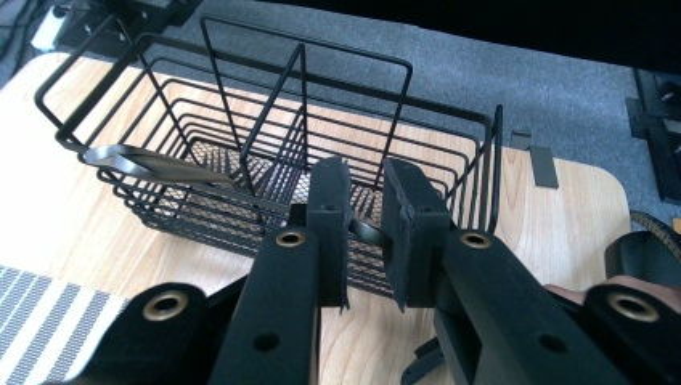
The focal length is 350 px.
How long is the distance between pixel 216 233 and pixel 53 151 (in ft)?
0.607

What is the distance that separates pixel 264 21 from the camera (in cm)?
139.5

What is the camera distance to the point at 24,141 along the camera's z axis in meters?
0.306

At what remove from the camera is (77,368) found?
22.7 cm

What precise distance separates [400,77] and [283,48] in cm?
46.1

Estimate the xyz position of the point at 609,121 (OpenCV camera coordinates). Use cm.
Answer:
(96.3, -25.7, 123.8)

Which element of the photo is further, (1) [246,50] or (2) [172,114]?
(1) [246,50]

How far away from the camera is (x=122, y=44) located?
4.095ft

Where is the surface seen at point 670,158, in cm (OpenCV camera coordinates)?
(108.6, -11.5, 114.0)

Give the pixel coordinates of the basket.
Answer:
(199, 218)

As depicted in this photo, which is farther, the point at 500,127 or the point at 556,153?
the point at 556,153

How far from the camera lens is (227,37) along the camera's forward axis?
1342 mm

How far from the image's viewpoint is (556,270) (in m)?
0.277

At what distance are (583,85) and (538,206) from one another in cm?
132.8

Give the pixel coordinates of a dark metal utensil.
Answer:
(151, 164)

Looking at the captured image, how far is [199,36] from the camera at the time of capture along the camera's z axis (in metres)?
1.332

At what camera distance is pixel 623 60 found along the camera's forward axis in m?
1.051

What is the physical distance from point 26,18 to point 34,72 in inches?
56.44

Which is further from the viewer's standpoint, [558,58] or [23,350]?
[558,58]
